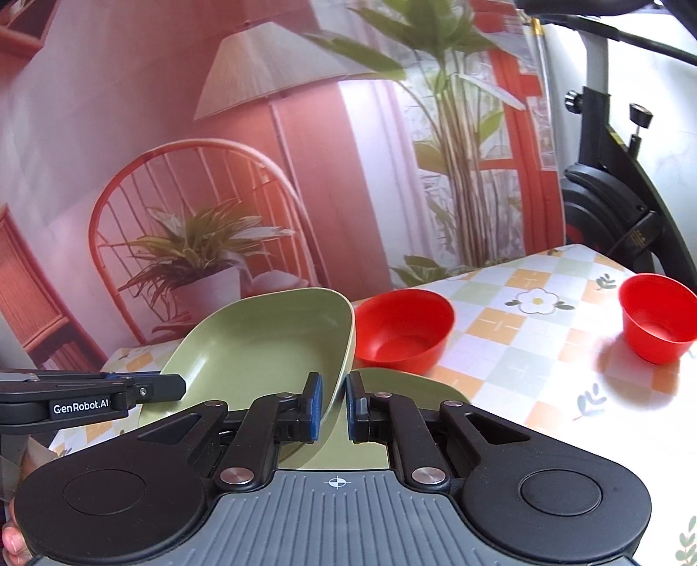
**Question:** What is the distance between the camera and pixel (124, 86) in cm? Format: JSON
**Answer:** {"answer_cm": 36}

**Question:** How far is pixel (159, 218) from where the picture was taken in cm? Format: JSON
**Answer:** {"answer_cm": 50}

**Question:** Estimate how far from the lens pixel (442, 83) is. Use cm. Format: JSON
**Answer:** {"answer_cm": 44}

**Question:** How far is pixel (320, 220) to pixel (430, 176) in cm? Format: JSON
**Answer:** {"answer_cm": 21}

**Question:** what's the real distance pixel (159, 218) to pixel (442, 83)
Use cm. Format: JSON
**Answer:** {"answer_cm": 54}

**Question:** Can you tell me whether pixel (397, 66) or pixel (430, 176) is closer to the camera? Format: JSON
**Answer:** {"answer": "pixel (397, 66)"}

